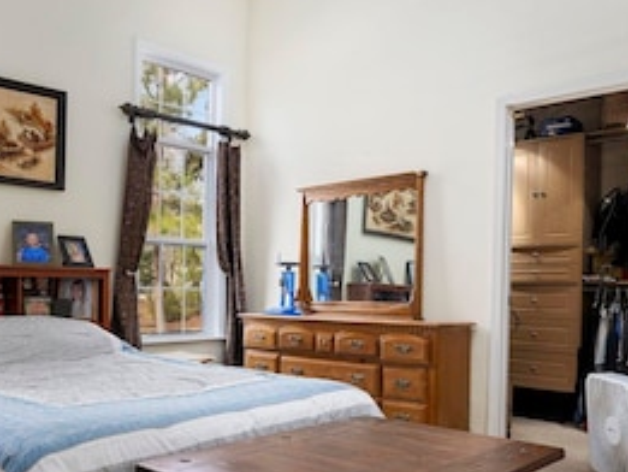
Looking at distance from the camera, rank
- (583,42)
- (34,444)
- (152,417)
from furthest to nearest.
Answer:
(583,42), (152,417), (34,444)

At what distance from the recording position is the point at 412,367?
156 inches

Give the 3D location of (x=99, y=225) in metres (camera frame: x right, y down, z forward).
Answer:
(-1.46, -0.07, 4.46)

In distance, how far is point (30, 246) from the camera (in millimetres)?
3982

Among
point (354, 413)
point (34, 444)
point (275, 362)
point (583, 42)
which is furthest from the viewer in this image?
point (275, 362)

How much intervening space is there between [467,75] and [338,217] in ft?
4.10

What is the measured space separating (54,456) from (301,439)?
0.78 m

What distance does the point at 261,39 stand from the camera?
18.2 feet

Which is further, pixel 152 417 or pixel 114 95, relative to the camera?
pixel 114 95

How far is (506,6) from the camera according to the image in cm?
425

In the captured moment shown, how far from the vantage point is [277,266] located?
5250 millimetres

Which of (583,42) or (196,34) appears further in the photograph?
(196,34)

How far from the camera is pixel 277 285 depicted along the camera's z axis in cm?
526

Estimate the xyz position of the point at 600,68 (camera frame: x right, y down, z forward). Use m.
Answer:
(1.46, -0.85, 3.84)

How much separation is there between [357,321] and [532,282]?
1.82m

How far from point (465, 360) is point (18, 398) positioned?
8.77ft

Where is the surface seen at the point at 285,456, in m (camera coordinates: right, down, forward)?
(-0.09, 0.63, 1.88)

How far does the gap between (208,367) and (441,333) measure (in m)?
1.44

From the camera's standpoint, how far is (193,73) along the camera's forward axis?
5254 mm

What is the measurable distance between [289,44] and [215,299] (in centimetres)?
204

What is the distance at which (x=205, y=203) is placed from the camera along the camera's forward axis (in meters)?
5.25

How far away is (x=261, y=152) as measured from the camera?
17.9 ft

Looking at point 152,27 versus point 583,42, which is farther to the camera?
point 152,27
